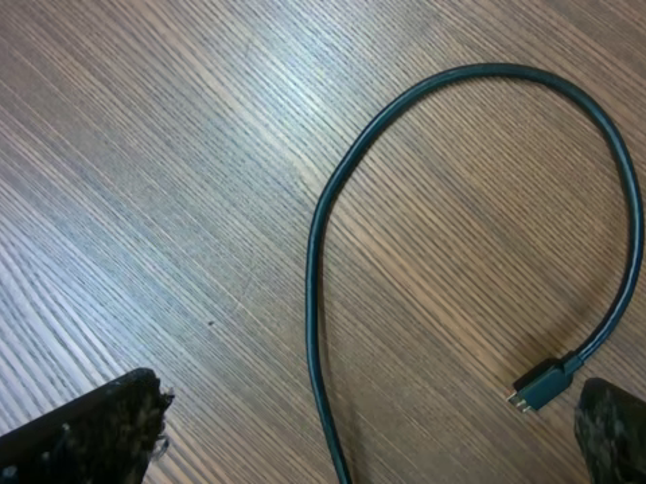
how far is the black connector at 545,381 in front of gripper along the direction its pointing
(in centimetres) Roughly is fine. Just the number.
7
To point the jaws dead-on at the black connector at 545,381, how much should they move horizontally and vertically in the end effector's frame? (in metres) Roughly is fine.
0.07 to the right and 0.06 down
